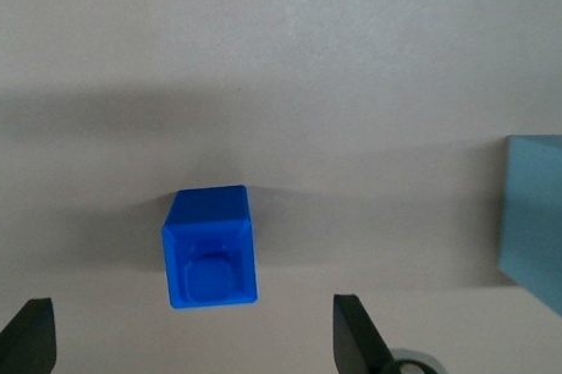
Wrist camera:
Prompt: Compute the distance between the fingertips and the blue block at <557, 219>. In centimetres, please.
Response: ~20.8 cm

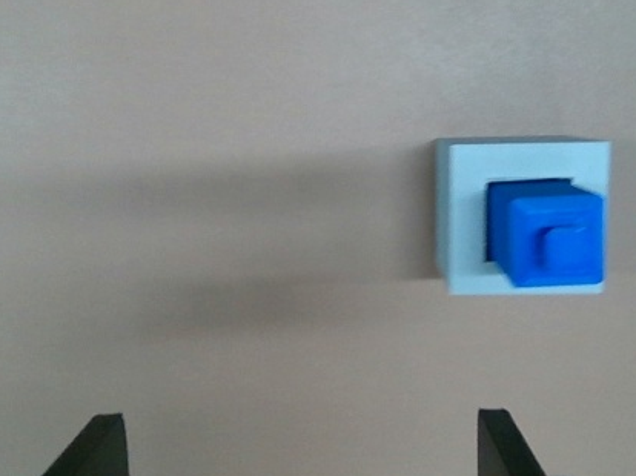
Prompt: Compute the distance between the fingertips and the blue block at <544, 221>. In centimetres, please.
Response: ~17.8 cm

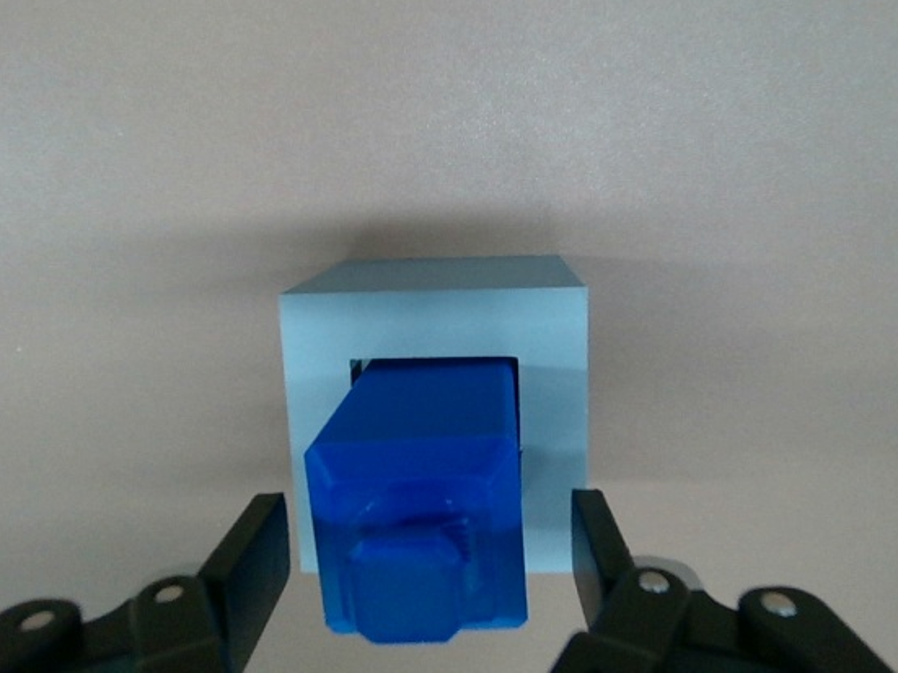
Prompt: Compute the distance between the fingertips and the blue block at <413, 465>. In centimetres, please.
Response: ~2.9 cm

